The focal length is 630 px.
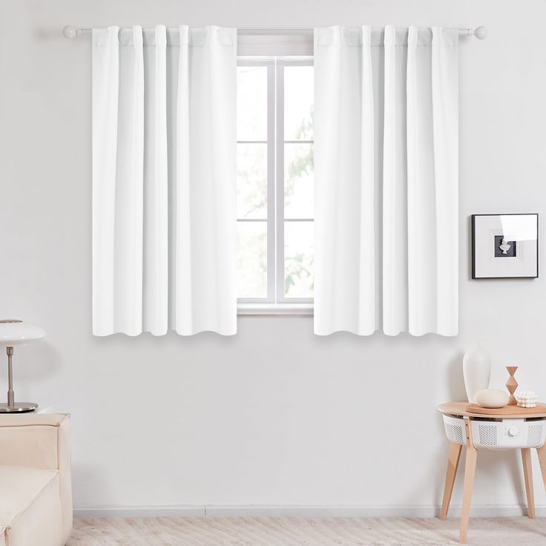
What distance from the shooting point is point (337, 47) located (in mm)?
2893

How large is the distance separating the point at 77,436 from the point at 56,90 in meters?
1.64

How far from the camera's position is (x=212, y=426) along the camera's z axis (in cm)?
299

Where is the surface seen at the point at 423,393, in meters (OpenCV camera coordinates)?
(0.72, 0.57, 3.00)

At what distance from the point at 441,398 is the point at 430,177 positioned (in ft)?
3.41

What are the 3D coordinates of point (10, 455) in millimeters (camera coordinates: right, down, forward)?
(-1004, 698, 2408)

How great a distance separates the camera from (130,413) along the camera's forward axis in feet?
9.80

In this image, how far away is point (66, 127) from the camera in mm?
2971

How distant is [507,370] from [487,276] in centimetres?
46

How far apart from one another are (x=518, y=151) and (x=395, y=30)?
811mm

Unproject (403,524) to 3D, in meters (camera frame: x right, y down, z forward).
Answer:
(0.60, 1.15, 2.88)

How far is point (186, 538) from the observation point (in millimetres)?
2721

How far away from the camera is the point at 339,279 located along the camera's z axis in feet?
9.55

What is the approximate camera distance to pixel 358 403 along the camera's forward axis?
9.82 feet

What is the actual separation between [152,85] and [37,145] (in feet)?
2.02

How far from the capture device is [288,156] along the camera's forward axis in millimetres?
3121

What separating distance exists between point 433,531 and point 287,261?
1.40m

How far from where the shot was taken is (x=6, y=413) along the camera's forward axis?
8.91 ft
